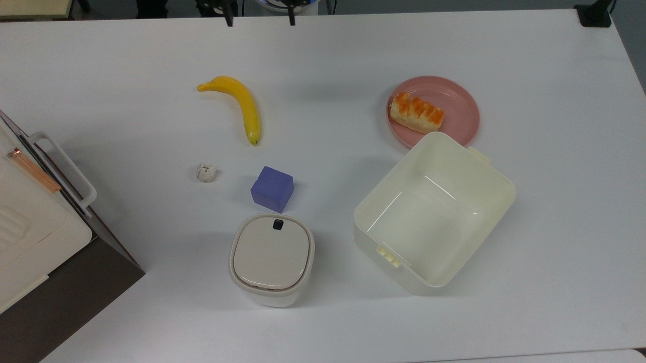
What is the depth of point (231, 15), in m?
0.662
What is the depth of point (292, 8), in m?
0.630
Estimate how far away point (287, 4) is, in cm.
62.3
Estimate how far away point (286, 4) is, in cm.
62.1
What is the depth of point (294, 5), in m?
0.624
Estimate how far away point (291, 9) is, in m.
0.632
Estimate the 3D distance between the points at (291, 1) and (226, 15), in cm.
9.9
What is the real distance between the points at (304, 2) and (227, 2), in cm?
10.6
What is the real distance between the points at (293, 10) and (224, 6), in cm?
9.6
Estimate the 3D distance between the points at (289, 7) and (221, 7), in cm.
9.5
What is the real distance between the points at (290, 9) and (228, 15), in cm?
9.0
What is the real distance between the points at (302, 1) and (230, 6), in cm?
11.2
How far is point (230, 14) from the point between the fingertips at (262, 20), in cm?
4.6
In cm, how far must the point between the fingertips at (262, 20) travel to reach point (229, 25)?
4.8
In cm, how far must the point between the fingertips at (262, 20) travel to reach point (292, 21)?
4.9
